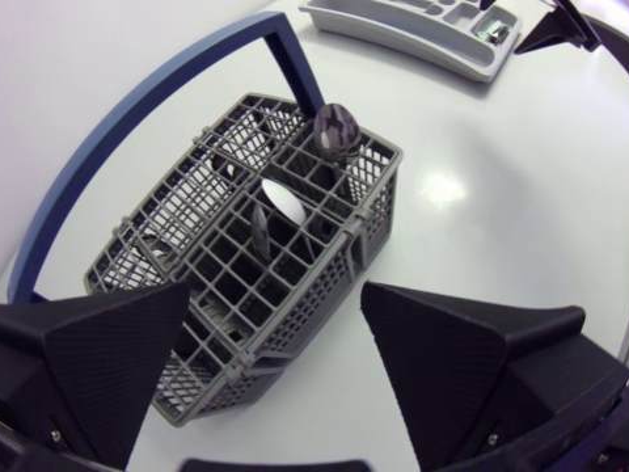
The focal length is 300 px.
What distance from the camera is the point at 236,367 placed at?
0.145 metres

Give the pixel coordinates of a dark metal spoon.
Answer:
(336, 129)

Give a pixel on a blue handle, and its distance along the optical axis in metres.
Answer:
(130,118), 0.099 metres

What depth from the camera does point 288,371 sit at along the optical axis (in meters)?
0.248

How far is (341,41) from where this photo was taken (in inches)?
17.23

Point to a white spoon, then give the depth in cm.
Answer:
(285, 203), 16.2 cm

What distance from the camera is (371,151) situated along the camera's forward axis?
188 millimetres

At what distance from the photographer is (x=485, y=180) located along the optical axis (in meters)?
0.284

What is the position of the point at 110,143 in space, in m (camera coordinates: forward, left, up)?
(0.098, 0.084, 0.038)

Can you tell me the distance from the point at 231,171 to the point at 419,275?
0.188m

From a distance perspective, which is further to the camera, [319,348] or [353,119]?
[319,348]

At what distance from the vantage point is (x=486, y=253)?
0.255 m

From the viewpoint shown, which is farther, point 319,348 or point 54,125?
point 54,125

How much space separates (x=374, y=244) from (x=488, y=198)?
0.145m

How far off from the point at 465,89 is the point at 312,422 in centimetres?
43.4

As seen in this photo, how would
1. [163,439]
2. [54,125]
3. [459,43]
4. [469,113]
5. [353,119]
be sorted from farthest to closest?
1. [54,125]
2. [459,43]
3. [469,113]
4. [163,439]
5. [353,119]

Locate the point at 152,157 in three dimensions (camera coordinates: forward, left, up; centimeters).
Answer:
(40.7, 25.4, 12.2)

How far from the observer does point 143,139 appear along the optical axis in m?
0.436

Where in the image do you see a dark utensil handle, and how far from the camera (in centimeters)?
(261,239), 15.6 centimeters

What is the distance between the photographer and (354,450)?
207mm

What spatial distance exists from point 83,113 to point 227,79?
311mm
